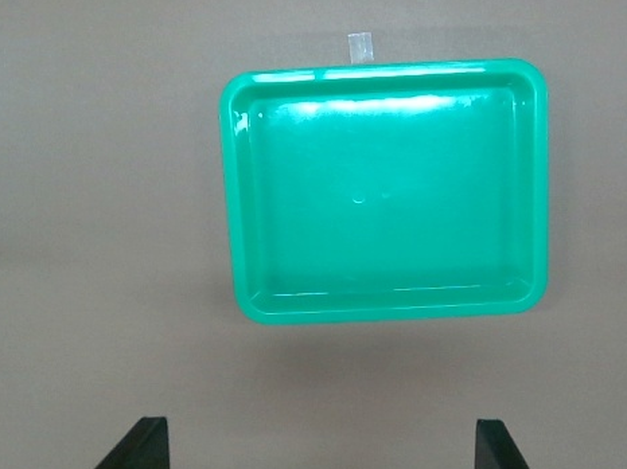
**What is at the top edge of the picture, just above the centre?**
It's a small strip of clear or whitish tape.

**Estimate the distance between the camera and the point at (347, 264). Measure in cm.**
about 57.9 cm

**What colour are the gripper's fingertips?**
Black.

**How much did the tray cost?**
Can't tell from the photo.

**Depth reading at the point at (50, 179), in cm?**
about 59.3 cm

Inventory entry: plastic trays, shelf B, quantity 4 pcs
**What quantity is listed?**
4 pcs.

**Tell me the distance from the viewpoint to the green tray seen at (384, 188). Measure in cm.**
about 56.0 cm

